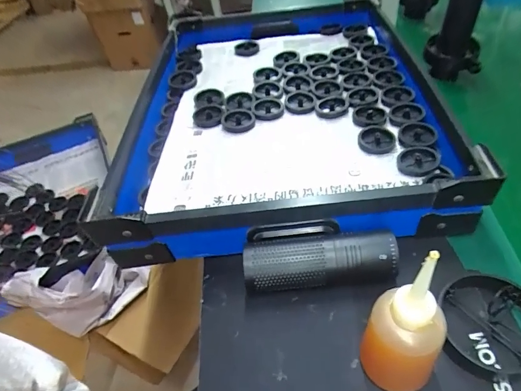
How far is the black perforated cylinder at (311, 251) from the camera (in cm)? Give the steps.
Opposite edges: (242, 261), (397, 246)
Physical span ≈ 17.4 cm
Span in the image = √((397 − 242)² + (261 − 246)²) = 156 px
Focal length ≈ 360 px
Distance from the camera = focal length × physical span ÷ span in the image = 360 × 17.4 ÷ 156 = 40.2 cm
